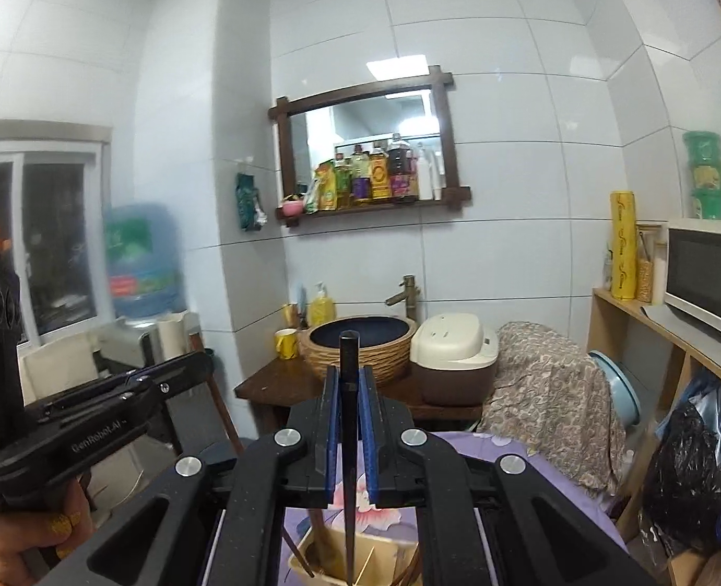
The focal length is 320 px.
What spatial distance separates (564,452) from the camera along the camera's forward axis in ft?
2.25

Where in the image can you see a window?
[14,237]

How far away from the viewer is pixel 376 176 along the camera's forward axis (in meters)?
1.10

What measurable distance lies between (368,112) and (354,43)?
36.4 cm

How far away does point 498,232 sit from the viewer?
1099mm

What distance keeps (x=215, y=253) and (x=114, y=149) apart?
0.71 m

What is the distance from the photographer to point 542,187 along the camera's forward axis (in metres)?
1.01

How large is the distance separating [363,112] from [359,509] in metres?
1.29

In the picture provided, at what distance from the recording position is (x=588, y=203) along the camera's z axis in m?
0.96

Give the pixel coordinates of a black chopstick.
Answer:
(348,453)

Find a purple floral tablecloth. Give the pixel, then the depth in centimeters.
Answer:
(574,489), 39.9 centimeters

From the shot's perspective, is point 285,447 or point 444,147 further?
point 444,147

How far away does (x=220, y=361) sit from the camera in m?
1.07

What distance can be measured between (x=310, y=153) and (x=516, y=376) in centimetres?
113.3

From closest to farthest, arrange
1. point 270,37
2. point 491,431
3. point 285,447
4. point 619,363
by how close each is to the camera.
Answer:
point 285,447, point 491,431, point 619,363, point 270,37

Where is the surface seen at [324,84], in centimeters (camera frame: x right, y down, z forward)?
(-14.3, -89.0, 115.8)

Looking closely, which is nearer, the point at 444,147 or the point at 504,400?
the point at 504,400

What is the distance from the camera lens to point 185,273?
3.402 ft

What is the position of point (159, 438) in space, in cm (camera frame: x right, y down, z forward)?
(-71.7, 52.6, 90.3)

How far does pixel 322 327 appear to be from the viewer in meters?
1.16
